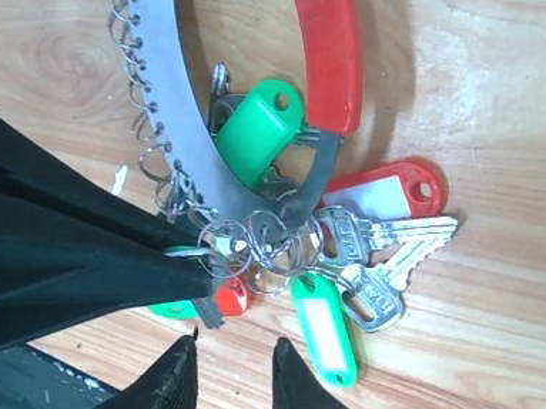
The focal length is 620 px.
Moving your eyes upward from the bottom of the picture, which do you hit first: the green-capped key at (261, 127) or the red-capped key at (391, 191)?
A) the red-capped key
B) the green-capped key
A
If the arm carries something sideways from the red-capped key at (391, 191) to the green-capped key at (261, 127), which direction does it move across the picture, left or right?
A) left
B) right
A
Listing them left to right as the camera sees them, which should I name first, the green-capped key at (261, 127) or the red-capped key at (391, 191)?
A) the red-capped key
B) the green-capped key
B
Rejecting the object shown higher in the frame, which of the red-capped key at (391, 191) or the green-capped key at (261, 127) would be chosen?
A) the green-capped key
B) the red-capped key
B
